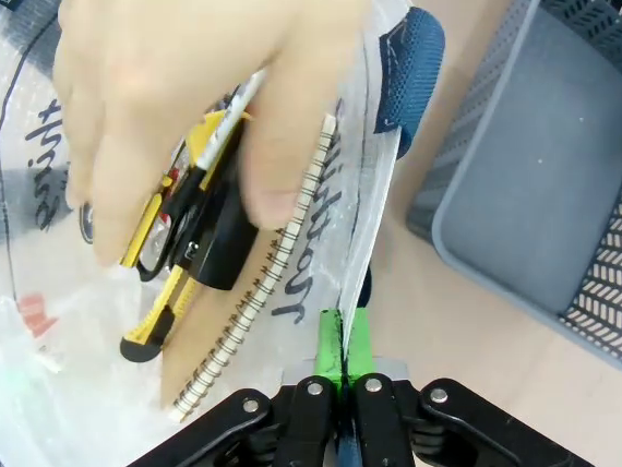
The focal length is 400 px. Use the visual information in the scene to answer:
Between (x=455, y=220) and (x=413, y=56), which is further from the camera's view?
(x=455, y=220)

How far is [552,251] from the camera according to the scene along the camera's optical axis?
0.366 m

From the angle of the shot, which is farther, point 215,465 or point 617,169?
point 617,169

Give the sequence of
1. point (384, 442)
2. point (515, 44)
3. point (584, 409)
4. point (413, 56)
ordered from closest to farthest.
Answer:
point (384, 442)
point (413, 56)
point (515, 44)
point (584, 409)

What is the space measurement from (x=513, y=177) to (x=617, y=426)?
0.451 m

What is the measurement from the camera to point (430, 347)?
14.78 inches

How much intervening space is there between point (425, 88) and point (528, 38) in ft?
1.132

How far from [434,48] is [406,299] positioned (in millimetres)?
288

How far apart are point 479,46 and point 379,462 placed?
41.7 cm

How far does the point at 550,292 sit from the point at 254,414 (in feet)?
1.270

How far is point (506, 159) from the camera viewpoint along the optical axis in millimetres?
355

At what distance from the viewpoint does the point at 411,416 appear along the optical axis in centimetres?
9.3

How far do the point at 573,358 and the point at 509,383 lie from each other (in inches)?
4.01

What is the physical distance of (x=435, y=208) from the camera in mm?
252

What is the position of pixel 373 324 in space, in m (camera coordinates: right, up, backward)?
(0.060, -0.087, -0.368)

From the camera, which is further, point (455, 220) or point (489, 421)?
point (455, 220)

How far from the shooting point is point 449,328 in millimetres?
376

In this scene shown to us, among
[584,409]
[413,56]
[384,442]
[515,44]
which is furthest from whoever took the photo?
[584,409]

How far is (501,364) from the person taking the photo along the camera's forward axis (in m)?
0.385

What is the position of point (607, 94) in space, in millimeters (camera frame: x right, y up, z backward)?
(356, 165, -354)

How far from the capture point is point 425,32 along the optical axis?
11.1cm

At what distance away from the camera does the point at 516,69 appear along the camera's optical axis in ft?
1.137

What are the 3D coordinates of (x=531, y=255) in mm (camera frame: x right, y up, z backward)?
(230, -24, -365)
